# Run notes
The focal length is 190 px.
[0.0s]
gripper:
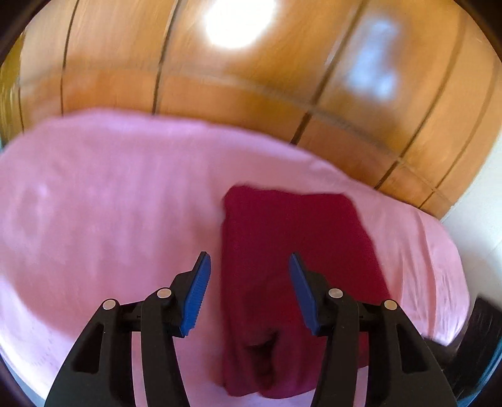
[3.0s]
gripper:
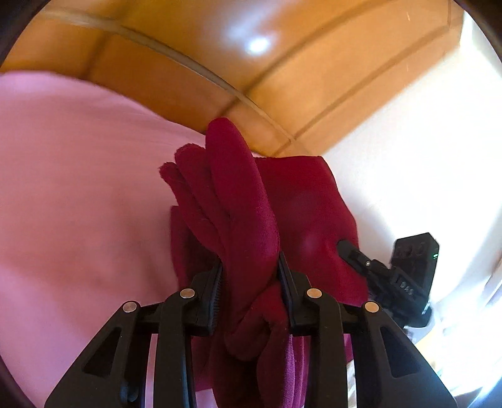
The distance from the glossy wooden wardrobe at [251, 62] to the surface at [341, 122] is 66 cm.
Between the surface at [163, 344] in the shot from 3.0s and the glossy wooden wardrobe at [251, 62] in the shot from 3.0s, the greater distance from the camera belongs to the glossy wooden wardrobe at [251, 62] in the shot from 3.0s.
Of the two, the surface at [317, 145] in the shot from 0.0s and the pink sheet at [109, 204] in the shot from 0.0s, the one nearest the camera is the pink sheet at [109, 204] in the shot from 0.0s.
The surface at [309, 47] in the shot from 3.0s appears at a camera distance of 40 cm.
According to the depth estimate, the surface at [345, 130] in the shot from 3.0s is 94 cm from the camera.
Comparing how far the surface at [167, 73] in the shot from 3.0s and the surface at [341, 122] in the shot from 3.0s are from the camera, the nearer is the surface at [167, 73] in the shot from 3.0s.
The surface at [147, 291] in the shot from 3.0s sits 16 cm from the camera.
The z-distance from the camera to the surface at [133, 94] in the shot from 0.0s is 39 cm.
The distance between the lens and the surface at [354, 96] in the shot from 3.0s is 68 cm.
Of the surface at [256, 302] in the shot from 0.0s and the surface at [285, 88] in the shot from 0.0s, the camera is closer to the surface at [256, 302] in the shot from 0.0s.
